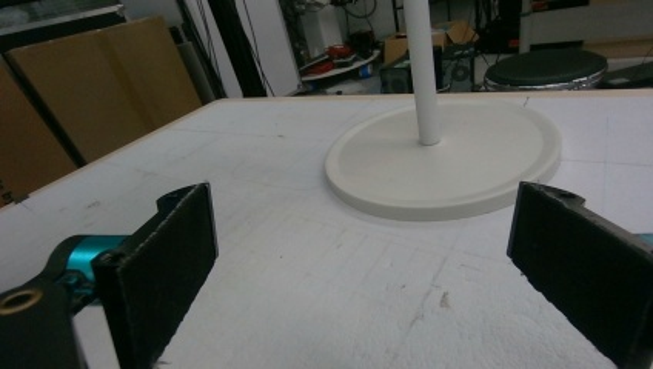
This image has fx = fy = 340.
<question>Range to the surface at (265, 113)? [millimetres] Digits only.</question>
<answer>575</answer>
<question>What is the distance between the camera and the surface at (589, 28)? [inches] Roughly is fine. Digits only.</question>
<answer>61</answer>
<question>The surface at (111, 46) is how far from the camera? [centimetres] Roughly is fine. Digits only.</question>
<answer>178</answer>
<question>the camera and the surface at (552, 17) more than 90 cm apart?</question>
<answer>yes</answer>
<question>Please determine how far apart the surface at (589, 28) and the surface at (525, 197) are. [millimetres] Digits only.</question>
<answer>2022</answer>
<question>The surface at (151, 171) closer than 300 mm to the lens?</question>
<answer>no</answer>
